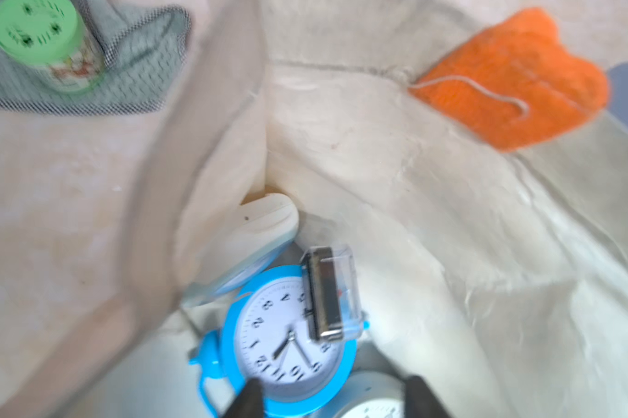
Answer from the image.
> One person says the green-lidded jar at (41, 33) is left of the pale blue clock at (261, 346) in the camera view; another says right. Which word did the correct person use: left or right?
Left.
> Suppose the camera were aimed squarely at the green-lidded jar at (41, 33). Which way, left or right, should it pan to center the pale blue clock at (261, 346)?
Right.
